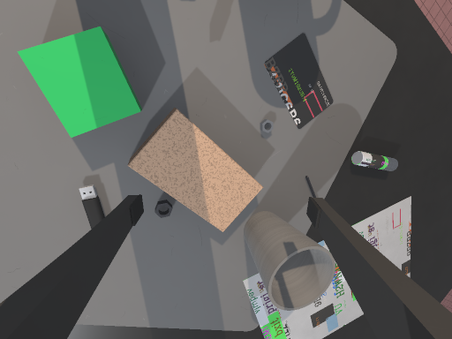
required lateral move for the card near (299, 80) - Right.
planar end effector move to the nut near (269, 127) - 4.8 centimeters to the right; 2.8 centimeters up.
gripper aim correction toward the cup near (297, 271) - 8.0 centimeters to the right; 12.3 centimeters down.
forward reach from the gripper tips to the box near (194, 170) - 7.1 centimeters.
lateral correction for the nut near (164, 213) - Left.
left or right from the fingertips to the USB stick near (92, 205) - Left.
the box near (194, 170) side relative to gripper (left/right) - Left.
